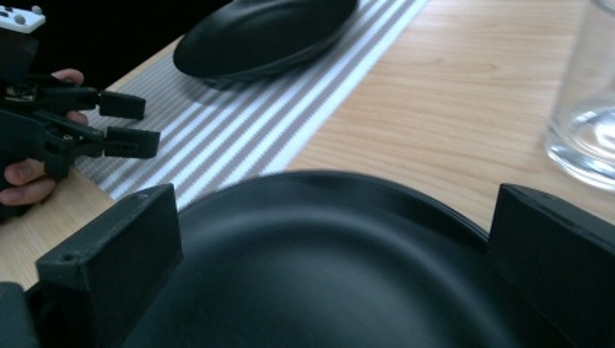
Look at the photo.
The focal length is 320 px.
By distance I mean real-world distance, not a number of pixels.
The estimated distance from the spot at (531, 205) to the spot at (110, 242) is 9.3 centimetres.
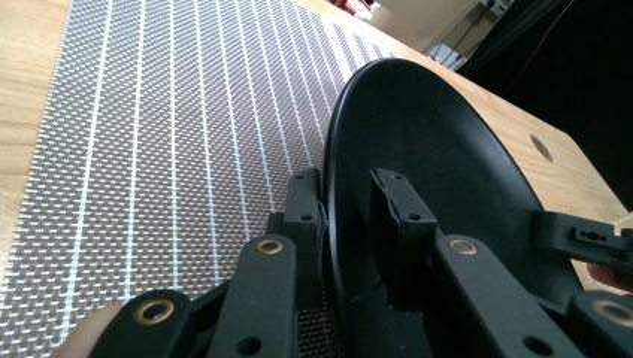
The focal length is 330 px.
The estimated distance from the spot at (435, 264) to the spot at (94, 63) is 13.6 centimetres.
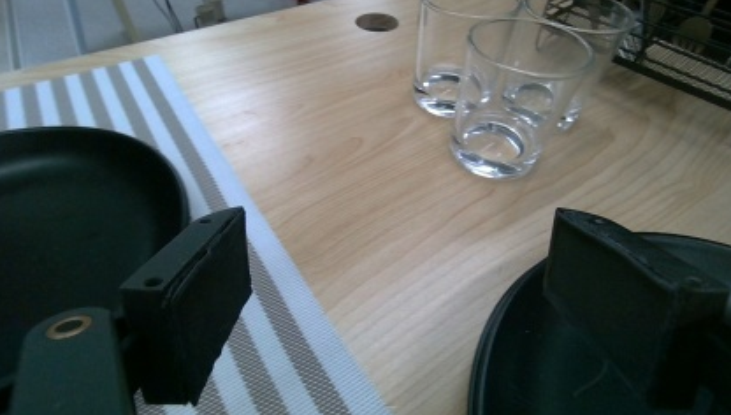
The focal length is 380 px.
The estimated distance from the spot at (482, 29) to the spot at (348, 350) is 21.3 centimetres.
